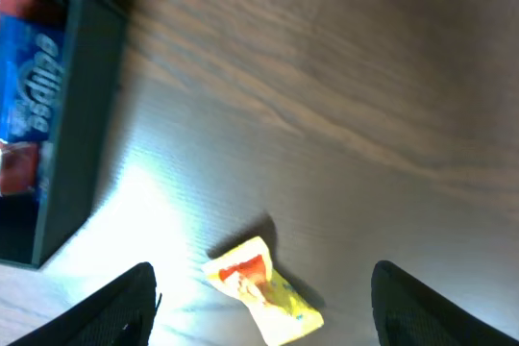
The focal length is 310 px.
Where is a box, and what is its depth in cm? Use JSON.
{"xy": [13, 230], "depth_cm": 22.5}
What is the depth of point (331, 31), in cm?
26.1
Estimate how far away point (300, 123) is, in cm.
27.9
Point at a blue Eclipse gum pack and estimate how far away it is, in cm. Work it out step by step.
Position in the image: (30, 42)
Edges: (23, 141), (31, 23)
Size in the image = sqrt((31 - 23)^2 + (141 - 23)^2) = 118 px
Physical size: about 7.4 cm
Distance from the camera = focal length * physical size / size in the image = 310 * 7.4 / 118 = 19.4 cm
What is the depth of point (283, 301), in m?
0.296
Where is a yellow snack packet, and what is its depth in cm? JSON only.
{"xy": [239, 273], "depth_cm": 28.2}
